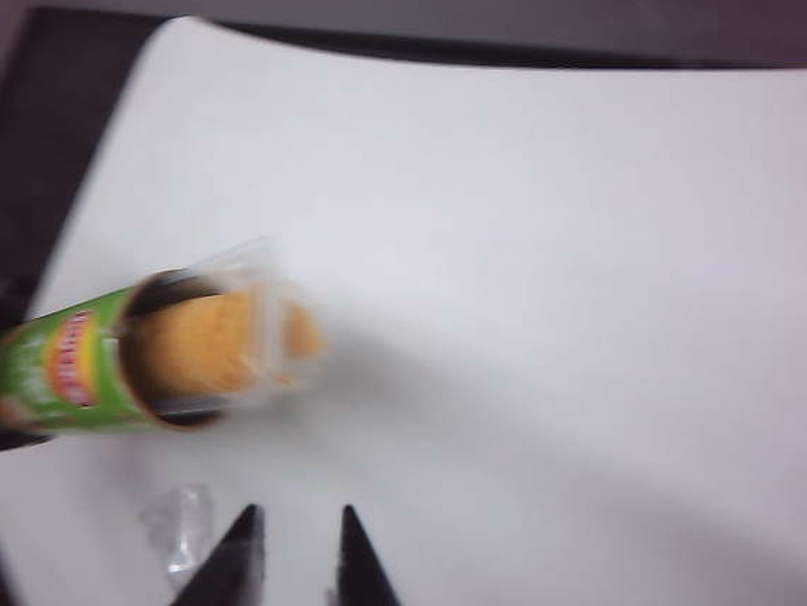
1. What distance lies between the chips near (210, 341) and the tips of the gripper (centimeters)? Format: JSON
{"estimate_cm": 15.8}
